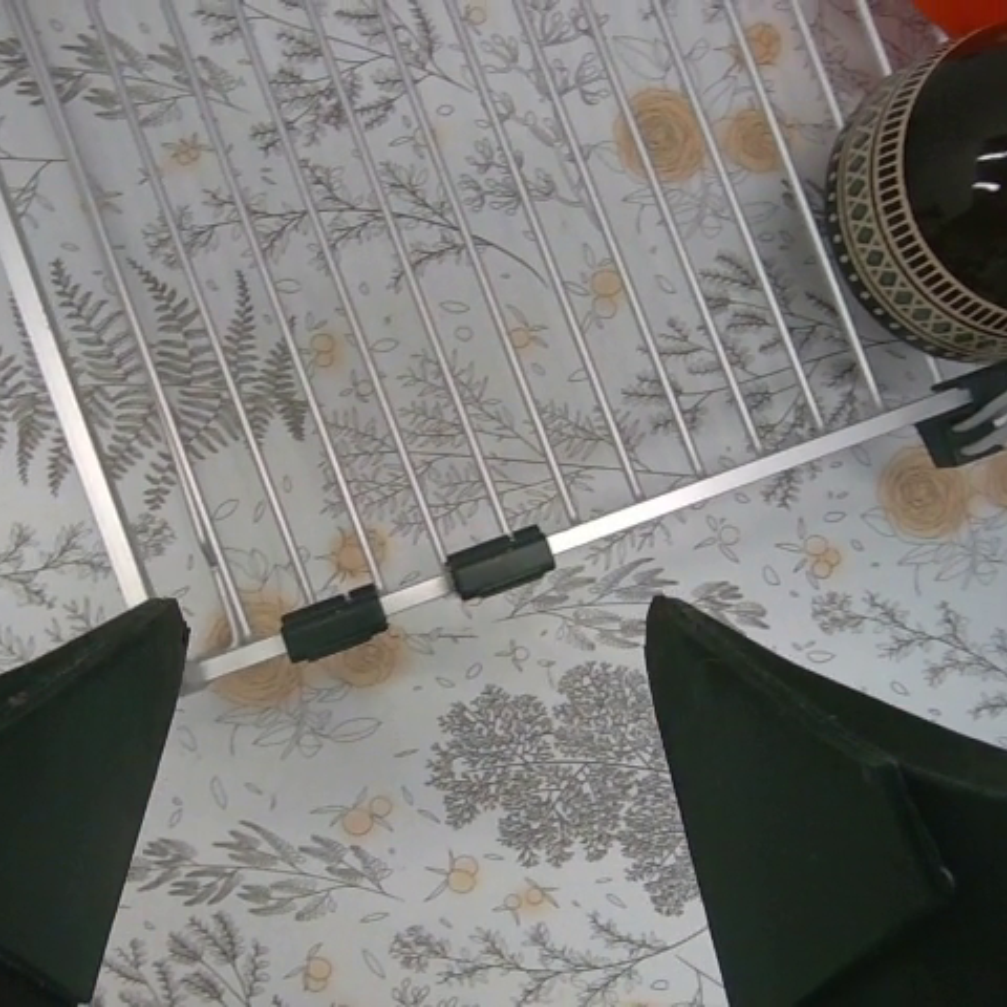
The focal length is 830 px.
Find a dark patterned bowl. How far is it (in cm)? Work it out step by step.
Position in the image: (957, 194)
Endpoints: (958, 43), (958, 359)
Apparent size = 359 - 43 = 316 px
True size ~ 9.9 cm
Distance = focal length * true size / apparent size = 830 * 9.9 / 316 = 26.0 cm
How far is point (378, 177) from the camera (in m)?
0.33
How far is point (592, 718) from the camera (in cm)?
32.8
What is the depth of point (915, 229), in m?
0.26
